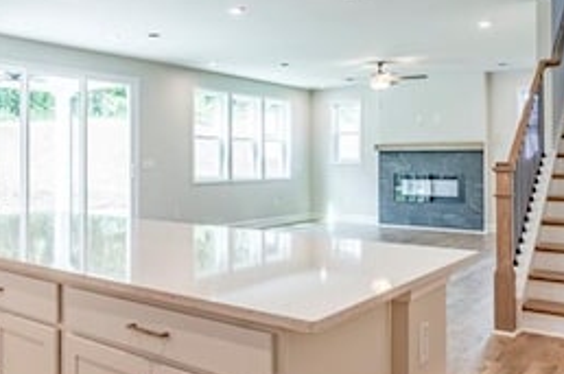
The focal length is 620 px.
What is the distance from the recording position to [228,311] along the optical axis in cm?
158

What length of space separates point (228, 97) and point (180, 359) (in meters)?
9.05

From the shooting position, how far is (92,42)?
7.23 meters

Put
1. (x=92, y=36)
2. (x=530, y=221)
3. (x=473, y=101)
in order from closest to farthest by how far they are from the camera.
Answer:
(x=530, y=221), (x=92, y=36), (x=473, y=101)

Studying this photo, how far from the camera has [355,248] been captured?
2441 millimetres

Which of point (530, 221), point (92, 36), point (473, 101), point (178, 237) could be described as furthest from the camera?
point (473, 101)

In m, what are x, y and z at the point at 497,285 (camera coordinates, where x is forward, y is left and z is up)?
(4.74, -1.43, -0.66)

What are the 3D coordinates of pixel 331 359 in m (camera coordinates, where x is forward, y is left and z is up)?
(1.70, -0.11, -0.44)

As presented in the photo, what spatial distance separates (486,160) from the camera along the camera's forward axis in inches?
431

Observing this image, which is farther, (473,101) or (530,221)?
(473,101)

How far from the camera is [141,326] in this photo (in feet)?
5.82

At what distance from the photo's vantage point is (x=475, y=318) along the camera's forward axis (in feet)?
16.9

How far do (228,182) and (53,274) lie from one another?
28.2 ft

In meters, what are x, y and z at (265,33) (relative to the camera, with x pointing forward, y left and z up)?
(6.94, 0.22, 1.72)

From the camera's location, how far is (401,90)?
38.0 ft

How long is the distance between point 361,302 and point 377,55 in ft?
24.1

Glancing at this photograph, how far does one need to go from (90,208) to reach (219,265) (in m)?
6.28

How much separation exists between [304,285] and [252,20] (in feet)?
15.9

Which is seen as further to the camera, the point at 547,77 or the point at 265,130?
the point at 265,130

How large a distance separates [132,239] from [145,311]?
34.5 inches

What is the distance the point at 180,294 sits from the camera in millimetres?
1667

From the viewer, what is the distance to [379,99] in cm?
1187
